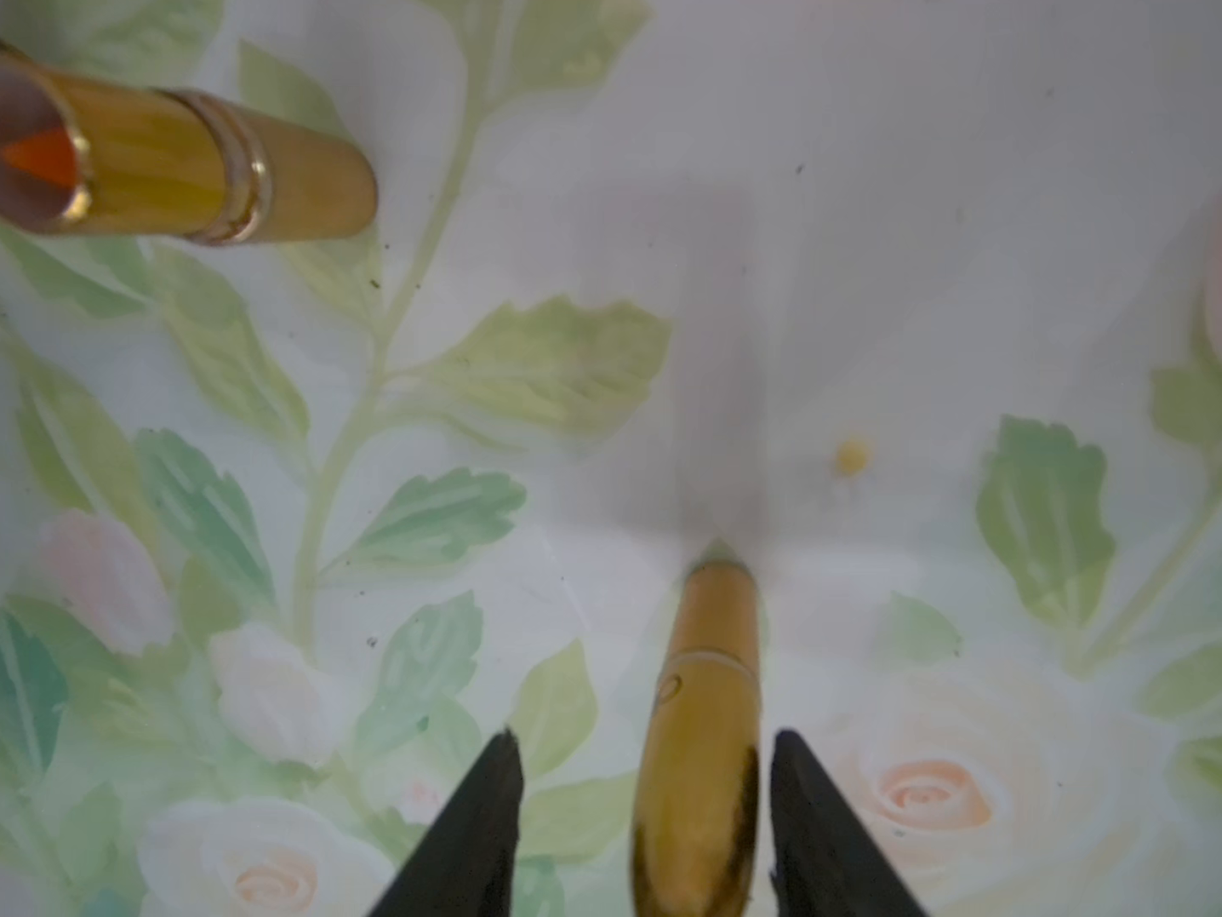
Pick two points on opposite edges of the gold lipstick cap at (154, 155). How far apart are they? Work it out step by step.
Real size: about 1.8 cm
Opposite edges: (139, 232), (168, 91)
Size in pixels = sqrt((168 - 139)^2 + (232 - 91)^2) = 144 px
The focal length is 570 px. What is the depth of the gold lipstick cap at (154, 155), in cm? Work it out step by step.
Distance = focal length * real size / size in pixels = 570 * 1.8 / 144 = 7.1 cm
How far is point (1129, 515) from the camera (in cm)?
12.6
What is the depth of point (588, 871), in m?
0.168
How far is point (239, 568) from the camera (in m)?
0.143
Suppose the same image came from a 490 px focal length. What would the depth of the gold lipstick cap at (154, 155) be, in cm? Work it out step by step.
Distance = focal length * real size / size in pixels = 490 * 1.8 / 144 = 6.1 cm
